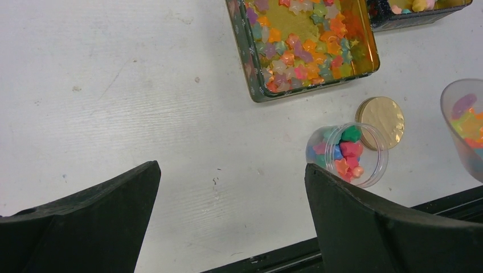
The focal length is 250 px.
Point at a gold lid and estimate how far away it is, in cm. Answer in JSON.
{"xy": [379, 113], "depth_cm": 37.1}
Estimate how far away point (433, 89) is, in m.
0.418
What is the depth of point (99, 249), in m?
0.086
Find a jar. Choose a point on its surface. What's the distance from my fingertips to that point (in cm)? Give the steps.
Where the fingertips would meet: pixel (231, 167), depth: about 14.9 cm
Jar: pixel (324, 140), depth: about 30.9 cm
Ahead = object depth - fingertip depth = 30.9 - 14.9 = 16.0 cm
Right of the fingertips: about 11.1 cm
Down from the fingertips: about -1.6 cm
Total distance = sqrt(ahead^2 + right^2 + down^2) = sqrt(16.0^2 + 11.1^2 + (-1.6)^2) = 19.5 cm
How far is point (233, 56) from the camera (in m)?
0.325
